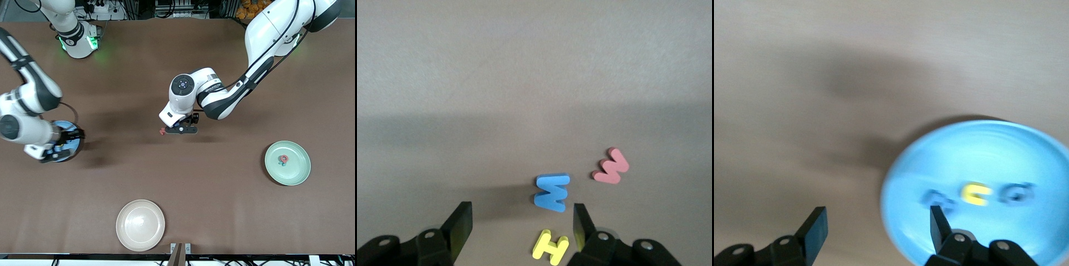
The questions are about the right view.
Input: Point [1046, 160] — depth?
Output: 20.6 centimetres.
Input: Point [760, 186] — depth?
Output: 27.4 centimetres.
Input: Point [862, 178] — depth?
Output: 25.1 centimetres.
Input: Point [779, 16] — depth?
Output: 20.8 centimetres.
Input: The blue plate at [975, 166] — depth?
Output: 22.3 centimetres.
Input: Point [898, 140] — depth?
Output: 23.1 centimetres.
